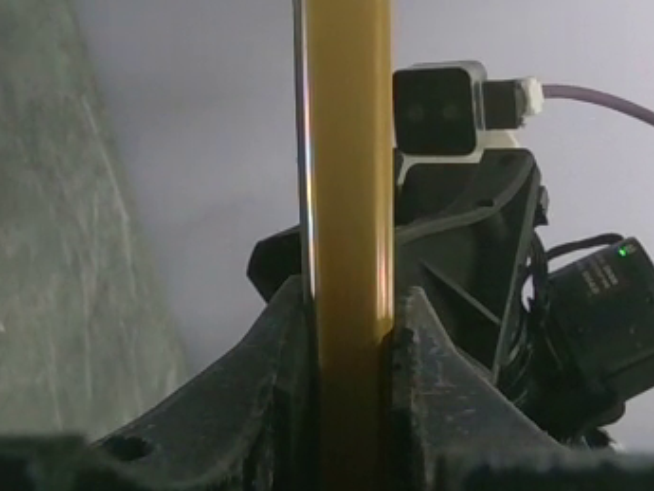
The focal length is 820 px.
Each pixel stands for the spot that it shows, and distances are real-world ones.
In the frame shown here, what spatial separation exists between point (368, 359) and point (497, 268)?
212 millimetres

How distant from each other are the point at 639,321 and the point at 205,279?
0.443 metres

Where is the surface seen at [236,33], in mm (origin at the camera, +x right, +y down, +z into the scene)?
(-74, -176, 675)

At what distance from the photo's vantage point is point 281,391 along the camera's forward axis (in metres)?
0.093

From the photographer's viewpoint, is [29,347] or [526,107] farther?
[29,347]

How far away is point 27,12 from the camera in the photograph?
54.2 cm

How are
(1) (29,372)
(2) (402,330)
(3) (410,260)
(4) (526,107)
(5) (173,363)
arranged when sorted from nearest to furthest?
1. (2) (402,330)
2. (3) (410,260)
3. (4) (526,107)
4. (1) (29,372)
5. (5) (173,363)

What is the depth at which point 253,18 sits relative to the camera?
0.671 m

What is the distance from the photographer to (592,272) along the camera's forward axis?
1.245ft

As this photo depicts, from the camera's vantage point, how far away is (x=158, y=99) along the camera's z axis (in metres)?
0.691

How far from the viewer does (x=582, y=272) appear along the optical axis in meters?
0.381

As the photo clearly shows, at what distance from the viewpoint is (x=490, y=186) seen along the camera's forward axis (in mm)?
322

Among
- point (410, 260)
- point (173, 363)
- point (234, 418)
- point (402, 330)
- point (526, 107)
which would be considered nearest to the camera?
point (234, 418)

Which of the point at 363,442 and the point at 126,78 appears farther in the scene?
the point at 126,78

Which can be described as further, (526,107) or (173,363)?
(173,363)

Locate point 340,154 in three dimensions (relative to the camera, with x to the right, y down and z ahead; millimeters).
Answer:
(2, -12, 106)

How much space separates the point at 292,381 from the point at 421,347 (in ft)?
0.052

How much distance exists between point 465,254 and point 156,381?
384mm

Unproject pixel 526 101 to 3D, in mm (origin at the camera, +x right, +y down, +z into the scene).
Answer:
(92, -67, 369)

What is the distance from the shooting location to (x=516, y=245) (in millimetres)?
317

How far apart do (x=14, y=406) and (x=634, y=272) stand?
307mm

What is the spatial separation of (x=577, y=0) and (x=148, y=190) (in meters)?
0.398

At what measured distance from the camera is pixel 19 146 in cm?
49.1
